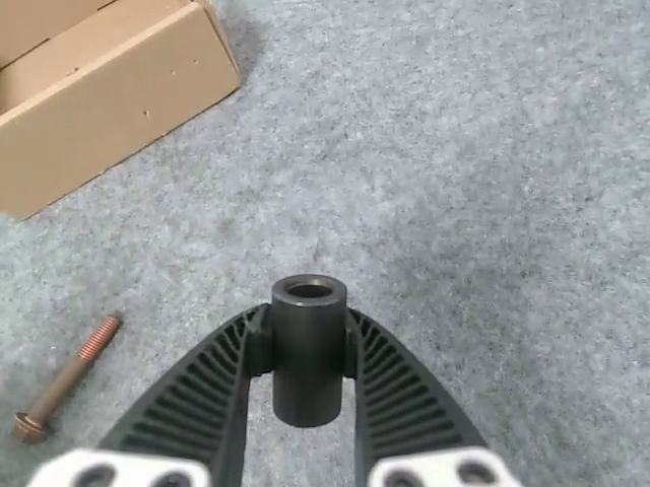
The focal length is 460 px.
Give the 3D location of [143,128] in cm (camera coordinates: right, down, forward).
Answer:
(-13.2, -8.0, 31.7)

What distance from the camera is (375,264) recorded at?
0.252 metres

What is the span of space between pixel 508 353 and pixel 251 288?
0.458 feet

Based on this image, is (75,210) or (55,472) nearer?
(55,472)

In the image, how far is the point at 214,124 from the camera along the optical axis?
32.5cm

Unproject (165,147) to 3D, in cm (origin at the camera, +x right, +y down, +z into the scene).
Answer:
(-12.0, -6.8, 32.6)

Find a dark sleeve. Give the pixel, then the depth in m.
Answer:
[308,350], 0.120 m

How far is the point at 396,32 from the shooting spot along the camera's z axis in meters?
0.328

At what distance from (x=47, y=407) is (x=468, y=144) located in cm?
27.6

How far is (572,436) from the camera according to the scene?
0.650 feet

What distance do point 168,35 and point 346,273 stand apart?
17.9 cm

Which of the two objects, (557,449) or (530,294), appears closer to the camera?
(557,449)

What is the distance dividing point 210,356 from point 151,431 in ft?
0.075

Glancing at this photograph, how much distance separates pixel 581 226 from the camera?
9.39 inches

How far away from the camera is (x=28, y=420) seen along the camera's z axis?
237 mm

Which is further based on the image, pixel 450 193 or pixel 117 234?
pixel 117 234

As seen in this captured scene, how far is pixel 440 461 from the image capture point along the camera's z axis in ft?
0.248

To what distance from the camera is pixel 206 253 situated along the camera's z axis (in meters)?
0.278
